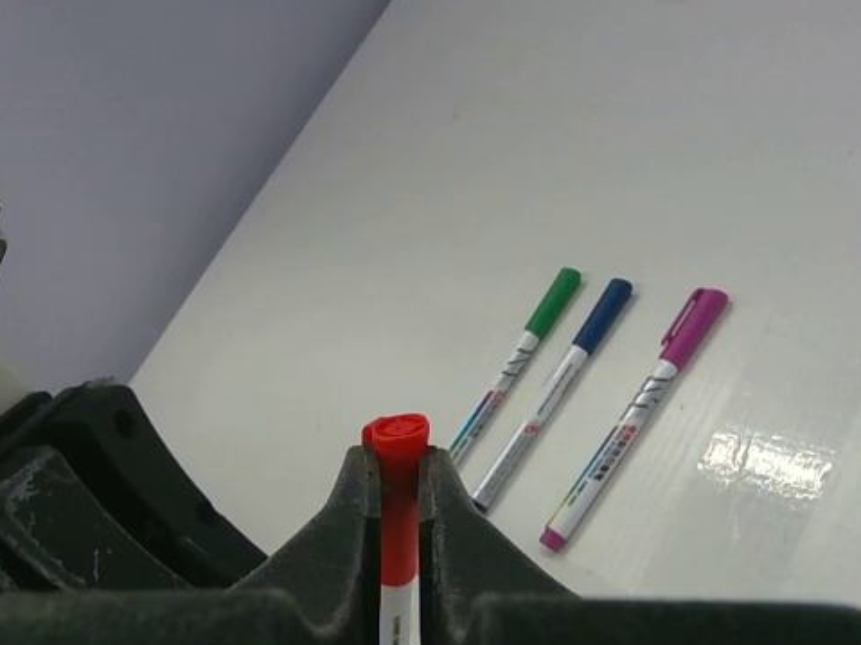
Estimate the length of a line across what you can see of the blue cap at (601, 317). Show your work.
Real size ≈ 4.1 cm
Opposite edges: (582, 349), (625, 281)
Size in pixels = √((625 - 582)² + (349 - 281)²) = 80 px
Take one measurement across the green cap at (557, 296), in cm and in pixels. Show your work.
Real size ≈ 4.2 cm
Opposite edges: (534, 335), (575, 269)
Size in pixels = √((575 - 534)² + (335 - 269)²) = 78 px
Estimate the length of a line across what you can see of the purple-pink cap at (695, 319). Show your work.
Real size ≈ 3.9 cm
Opposite edges: (669, 359), (716, 289)
Size in pixels = √((716 - 669)² + (359 - 289)²) = 84 px
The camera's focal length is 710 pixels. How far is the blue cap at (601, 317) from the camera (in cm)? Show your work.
Distance = focal length · real size / size in pixels = 710 · 4.1 / 80 = 36.4 cm
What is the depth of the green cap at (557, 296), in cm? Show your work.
Distance = focal length · real size / size in pixels = 710 · 4.2 / 78 = 38.2 cm
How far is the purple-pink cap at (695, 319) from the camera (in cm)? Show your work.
Distance = focal length · real size / size in pixels = 710 · 3.9 / 84 = 33.0 cm
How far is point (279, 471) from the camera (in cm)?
46.8
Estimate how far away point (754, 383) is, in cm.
29.6
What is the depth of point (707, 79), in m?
0.40
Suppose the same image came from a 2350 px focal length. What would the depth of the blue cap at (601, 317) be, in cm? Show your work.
Distance = focal length · real size / size in pixels = 2350 · 4.1 / 80 = 120.4 cm
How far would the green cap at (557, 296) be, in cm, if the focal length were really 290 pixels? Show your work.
Distance = focal length · real size / size in pixels = 290 · 4.2 / 78 = 15.6 cm
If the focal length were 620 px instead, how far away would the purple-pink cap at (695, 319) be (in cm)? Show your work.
Distance = focal length · real size / size in pixels = 620 · 3.9 / 84 = 28.8 cm
